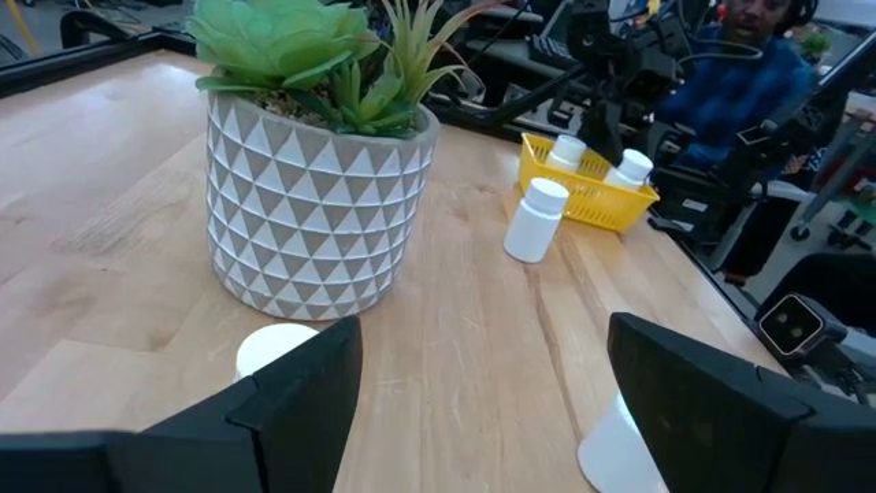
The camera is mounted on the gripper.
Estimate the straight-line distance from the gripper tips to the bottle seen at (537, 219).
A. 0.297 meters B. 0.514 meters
A
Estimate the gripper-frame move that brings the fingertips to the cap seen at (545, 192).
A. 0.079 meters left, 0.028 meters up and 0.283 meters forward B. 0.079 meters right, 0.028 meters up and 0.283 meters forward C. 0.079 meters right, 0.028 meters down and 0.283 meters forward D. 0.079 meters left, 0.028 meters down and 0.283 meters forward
C
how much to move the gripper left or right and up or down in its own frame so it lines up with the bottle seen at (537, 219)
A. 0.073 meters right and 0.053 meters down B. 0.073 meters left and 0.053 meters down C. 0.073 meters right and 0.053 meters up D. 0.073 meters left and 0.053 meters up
A
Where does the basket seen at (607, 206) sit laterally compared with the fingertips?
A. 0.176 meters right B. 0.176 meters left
A
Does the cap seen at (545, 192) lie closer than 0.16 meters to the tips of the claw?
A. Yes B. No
B
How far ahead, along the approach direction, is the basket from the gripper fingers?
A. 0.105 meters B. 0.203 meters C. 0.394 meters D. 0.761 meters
C
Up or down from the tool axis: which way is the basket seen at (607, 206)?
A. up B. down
B
